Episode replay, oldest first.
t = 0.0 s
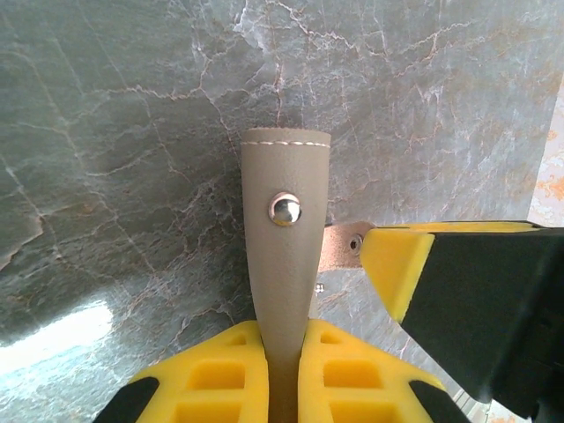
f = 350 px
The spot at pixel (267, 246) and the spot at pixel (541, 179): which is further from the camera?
the spot at pixel (541, 179)
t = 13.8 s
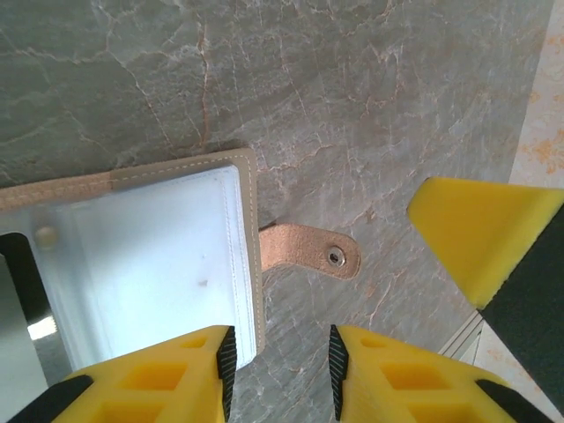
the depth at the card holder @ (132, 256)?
~4.6 inches
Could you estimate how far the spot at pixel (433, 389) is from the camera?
~2.4 inches
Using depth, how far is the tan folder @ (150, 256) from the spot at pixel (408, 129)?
~7.6 inches
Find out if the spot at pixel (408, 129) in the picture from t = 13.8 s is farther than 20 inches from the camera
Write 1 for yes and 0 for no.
0
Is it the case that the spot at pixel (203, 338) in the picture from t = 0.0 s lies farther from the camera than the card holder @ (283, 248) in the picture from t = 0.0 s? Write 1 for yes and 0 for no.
1
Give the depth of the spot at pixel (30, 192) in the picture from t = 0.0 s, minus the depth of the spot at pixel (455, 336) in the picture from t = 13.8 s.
-16.2 inches
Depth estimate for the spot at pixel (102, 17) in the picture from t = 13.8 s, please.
~3.9 inches
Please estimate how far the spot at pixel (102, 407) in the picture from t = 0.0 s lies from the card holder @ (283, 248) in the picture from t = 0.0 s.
~3.5 inches
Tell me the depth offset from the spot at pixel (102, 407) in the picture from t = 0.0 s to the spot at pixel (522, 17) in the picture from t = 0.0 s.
~6.9 inches
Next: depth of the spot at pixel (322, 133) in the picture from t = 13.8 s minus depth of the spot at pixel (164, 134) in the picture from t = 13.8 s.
~2.3 inches
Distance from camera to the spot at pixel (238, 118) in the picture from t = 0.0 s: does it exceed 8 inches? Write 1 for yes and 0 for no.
0
